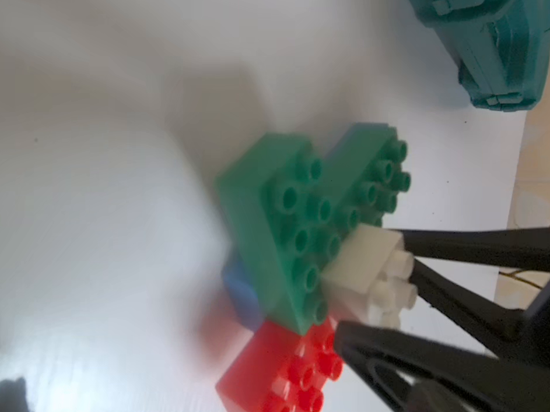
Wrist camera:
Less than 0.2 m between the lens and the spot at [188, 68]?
yep

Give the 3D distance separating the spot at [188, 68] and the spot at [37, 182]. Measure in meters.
It comes to 0.061 m.

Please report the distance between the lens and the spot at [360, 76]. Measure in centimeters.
It's 23.2 cm away.

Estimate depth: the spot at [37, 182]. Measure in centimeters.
It's 9.9 cm away.

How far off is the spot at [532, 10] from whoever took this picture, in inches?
12.5 in.

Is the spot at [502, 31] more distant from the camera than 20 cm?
yep

